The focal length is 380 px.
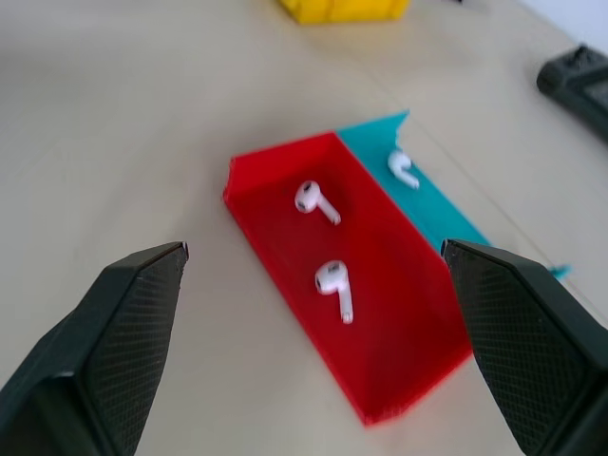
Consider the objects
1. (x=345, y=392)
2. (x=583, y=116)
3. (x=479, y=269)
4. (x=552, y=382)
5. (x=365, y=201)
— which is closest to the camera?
(x=552, y=382)

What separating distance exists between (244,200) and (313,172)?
55 mm

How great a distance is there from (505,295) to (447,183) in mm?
242

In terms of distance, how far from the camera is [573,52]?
446mm

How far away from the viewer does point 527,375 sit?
67 millimetres

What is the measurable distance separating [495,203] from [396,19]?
27.8 centimetres

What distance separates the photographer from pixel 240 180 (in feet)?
0.753

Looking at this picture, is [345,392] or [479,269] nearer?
[479,269]

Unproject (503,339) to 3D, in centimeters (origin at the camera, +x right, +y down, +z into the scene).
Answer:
(4.1, 2.2, 7.4)

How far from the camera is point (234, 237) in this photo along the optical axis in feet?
0.727

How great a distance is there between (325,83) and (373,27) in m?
0.143

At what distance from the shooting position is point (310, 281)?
0.214 m

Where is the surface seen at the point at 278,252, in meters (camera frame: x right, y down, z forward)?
(-0.012, 0.014, 0.221)

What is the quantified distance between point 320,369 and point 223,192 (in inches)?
4.70

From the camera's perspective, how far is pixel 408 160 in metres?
0.285

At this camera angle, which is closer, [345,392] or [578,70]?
[345,392]

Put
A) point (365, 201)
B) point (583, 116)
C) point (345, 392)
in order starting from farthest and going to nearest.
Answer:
point (583, 116) → point (365, 201) → point (345, 392)

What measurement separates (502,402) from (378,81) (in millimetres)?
335

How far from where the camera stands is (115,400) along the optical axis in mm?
63

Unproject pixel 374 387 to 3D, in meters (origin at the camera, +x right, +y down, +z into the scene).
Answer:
(0.038, 0.079, 0.185)

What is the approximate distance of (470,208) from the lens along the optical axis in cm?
28.7

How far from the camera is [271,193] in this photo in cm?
24.4
